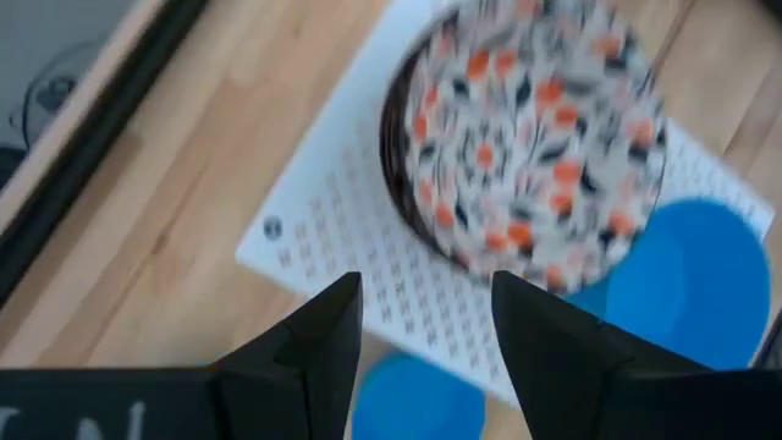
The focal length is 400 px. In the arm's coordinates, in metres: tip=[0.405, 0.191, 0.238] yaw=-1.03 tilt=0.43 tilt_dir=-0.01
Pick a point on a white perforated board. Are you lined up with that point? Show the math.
White perforated board: at (326, 231)
Going straight down, the gripper lands at: (365, 261)
Offset right in the image ≈ -0.021 m
Offset up in the image ≈ 0.016 m
Image right, in the arm's axes = (cos(yaw), sin(yaw)) = (cos(-1.03), sin(-1.03)) = (0.515, -0.857)
Image up, in the arm's axes = (-sin(yaw), cos(yaw)) = (0.857, 0.515)
Move = offset right × image right + offset up × image up = -0.021 × (0.515, -0.857) + 0.016 × (0.857, 0.515) = (0.003, 0.026) m
New position = tip + move = (0.405, 0.191) + (0.003, 0.026) = (0.408, 0.217) m
Length of the move = √(0.003² + 0.026²) = 0.026 m
Lined up (within 0.02 m)? 0.026 ≥ 0.02, so no
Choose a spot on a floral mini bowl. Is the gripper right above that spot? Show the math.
Floral mini bowl: at (522, 128)
Going straight down, the gripper lands at: (365, 261)
Offset right in the image ≈ 0.063 m
Offset up in the image ≈ 0.064 m
Image right, in the arm's axes = (cos(yaw), sin(yaw)) = (cos(-1.03), sin(-1.03)) = (0.515, -0.857)
Image up, in the arm's axes = (-sin(yaw), cos(yaw)) = (0.857, 0.515)
Move = offset right × image right + offset up × image up = 0.063 × (0.515, -0.857) + 0.064 × (0.857, 0.515) = (0.087, -0.021) m
New position = tip + move = (0.405, 0.191) + (0.087, -0.021) = (0.492, 0.170) m
Length of the move = √(0.087² + (-0.021)²) = 0.089 m
Lined up (within 0.02 m)? 0.089 ≥ 0.02, so no
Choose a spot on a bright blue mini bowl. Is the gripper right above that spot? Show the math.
Bright blue mini bowl: at (417, 405)
Going straight down, the gripper lands at: (365, 261)
Offset right in the image ≈ 0.073 m
Offset up in the image ≈ -0.149 m
Image right, in the arm's axes = (cos(yaw), sin(yaw)) = (cos(-1.03), sin(-1.03)) = (0.515, -0.857)
Image up, in the arm's axes = (-sin(yaw), cos(yaw)) = (0.857, 0.515)
Move = offset right × image right + offset up × image up = 0.073 × (0.515, -0.857) + (-0.149) × (0.857, 0.515) = (-0.090, -0.139) m
New position = tip + move = (0.405, 0.191) + (-0.090, -0.139) = (0.315, 0.052) m
Length of the move = √((-0.090)² + (-0.139)²) = 0.166 m
Lined up (within 0.02 m)? 0.166 ≥ 0.02, so no
